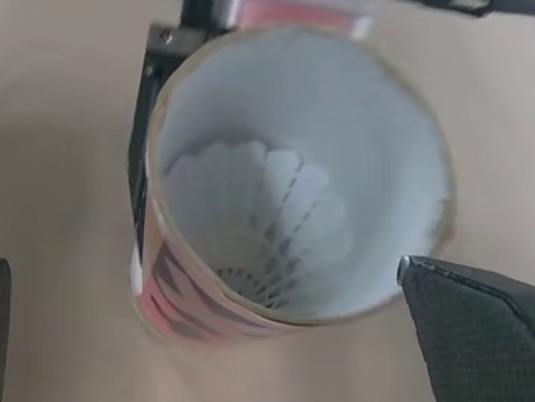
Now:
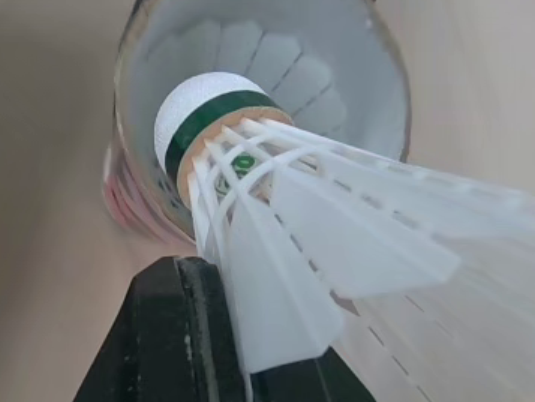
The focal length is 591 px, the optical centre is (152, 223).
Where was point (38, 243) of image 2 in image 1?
[71, 321]
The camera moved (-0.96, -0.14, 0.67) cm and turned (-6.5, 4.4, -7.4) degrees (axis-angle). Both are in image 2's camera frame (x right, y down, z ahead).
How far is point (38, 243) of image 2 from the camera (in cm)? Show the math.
In image 1: (71, 321)
Lens distortion: small
Corrected for the turn = (71, 321) rotated by (6.5, -4.4, 7.4) degrees = (18, 240)
Shift in x = 18 - 38 = -20 px
Pixels from centre = 18 - 152 = -134 px
Depth = (focal length · move right - pixels from centre · move ahead) / shift = (591 · (-0.96) - (-134) · 0.67) / (-20) = (-567.36 - (-89.78)) / (-20) = -477.58 / (-20) = 23.9 cm
